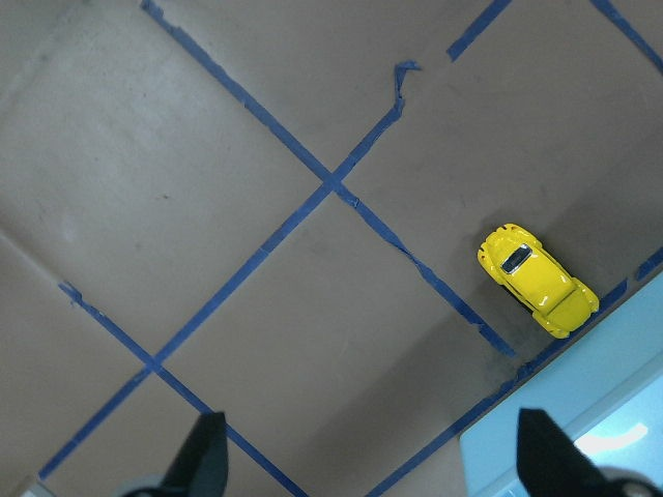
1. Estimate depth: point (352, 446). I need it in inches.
17.8
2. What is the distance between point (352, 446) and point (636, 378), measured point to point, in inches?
9.8
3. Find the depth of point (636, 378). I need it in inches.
12.8
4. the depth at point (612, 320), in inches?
15.7
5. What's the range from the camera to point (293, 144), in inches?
15.7
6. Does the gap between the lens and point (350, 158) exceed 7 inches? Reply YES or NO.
YES
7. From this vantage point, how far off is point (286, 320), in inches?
17.0
